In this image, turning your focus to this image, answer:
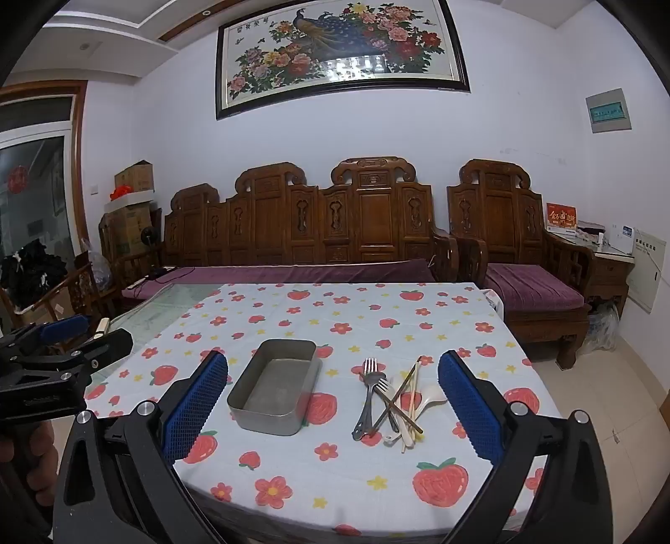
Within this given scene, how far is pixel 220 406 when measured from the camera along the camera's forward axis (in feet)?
1.375

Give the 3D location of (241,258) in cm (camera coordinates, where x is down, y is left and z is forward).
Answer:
(-16.8, 64.6, 173.7)

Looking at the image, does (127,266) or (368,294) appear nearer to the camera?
(368,294)

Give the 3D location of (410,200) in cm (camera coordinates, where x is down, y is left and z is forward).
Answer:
(-49.7, -46.3, 145.6)

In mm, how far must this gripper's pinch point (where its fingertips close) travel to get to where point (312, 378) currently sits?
372

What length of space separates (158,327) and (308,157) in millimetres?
1345

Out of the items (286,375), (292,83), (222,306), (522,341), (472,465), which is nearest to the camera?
(472,465)

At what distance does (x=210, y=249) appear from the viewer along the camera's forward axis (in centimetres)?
179.1

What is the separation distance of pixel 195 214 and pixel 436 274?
69.99 inches

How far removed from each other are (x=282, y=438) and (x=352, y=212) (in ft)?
4.546

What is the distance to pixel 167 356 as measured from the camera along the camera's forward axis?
566 mm

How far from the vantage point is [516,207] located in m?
1.286

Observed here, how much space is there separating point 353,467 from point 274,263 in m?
1.506

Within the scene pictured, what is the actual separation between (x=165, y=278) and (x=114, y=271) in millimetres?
490

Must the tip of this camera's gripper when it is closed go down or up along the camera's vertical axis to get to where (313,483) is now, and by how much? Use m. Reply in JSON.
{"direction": "down", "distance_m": 0.241}

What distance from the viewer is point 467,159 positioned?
133.2cm

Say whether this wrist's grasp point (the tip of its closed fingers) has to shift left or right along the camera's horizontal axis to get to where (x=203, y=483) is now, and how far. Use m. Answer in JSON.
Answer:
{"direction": "left", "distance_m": 0.194}

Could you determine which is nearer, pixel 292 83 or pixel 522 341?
pixel 522 341

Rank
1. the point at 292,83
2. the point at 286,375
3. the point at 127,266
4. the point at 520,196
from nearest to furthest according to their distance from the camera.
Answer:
the point at 286,375 < the point at 520,196 < the point at 292,83 < the point at 127,266

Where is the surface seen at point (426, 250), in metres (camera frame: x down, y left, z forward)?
(-0.192, -0.553, 1.465)

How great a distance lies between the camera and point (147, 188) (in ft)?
5.846

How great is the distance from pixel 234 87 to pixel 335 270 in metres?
1.592

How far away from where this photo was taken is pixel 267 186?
1628 mm

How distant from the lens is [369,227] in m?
1.530

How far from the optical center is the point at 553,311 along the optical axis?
829mm

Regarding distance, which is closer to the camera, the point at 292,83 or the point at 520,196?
the point at 520,196

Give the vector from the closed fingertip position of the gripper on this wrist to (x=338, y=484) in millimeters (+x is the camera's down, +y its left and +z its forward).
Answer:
(240, -5, 143)
